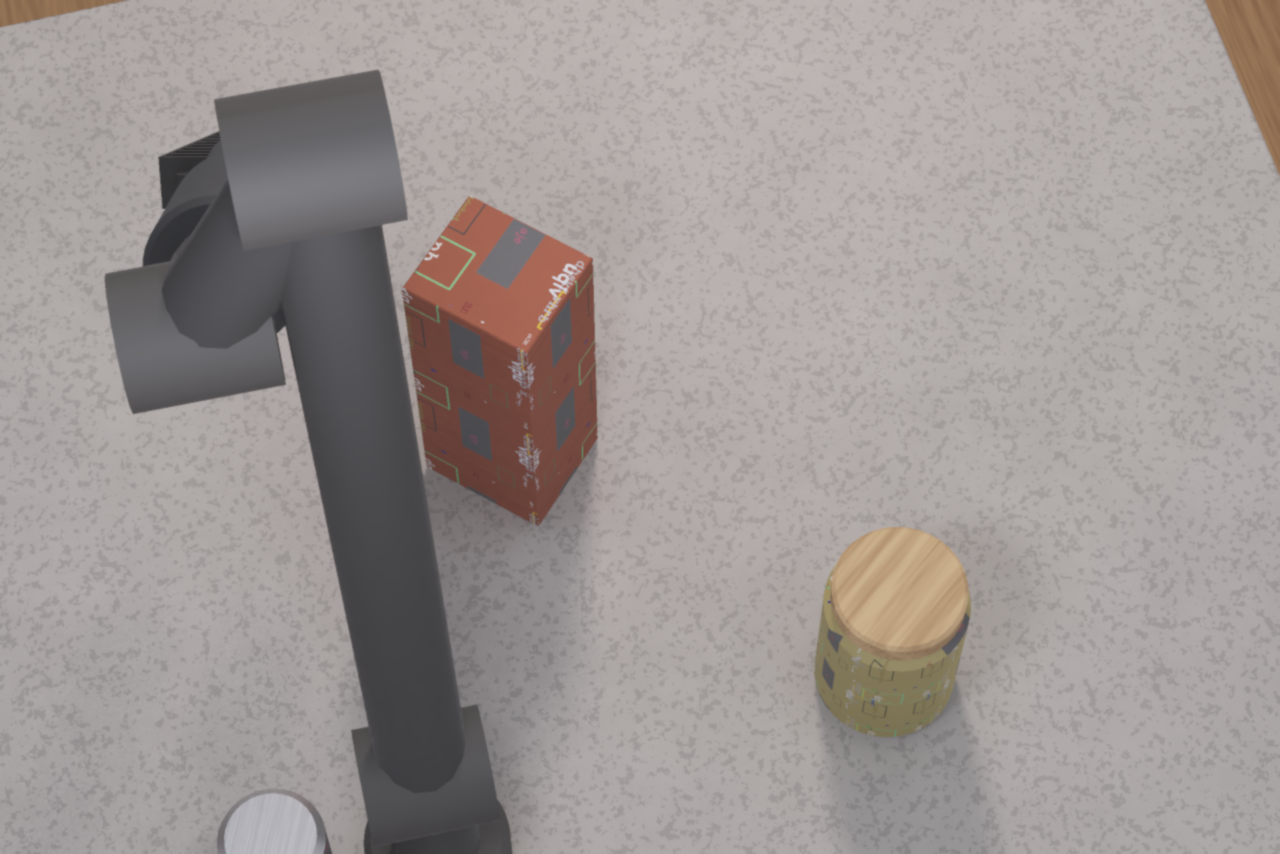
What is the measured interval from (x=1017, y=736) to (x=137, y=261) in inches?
22.93

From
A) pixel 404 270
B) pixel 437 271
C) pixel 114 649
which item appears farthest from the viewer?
pixel 404 270

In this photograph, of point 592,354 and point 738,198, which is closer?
point 592,354

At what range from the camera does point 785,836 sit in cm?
158.7

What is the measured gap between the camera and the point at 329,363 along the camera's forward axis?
119.2cm

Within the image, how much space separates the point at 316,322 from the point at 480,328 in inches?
12.87

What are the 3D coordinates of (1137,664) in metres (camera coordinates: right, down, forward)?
(0.273, 0.130, 1.632)

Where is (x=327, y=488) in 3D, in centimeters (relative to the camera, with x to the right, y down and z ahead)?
(-13.3, 2.6, 126.6)

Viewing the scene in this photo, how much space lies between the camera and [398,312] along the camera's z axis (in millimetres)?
1734

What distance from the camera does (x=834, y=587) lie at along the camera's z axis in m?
1.525

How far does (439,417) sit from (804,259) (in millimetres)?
262

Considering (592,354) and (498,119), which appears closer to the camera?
(592,354)

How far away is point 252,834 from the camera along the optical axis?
4.744ft

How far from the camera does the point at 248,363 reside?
1200 millimetres

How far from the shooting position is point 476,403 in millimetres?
1575

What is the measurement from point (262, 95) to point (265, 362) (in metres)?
0.129

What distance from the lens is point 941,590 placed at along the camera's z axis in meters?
1.524
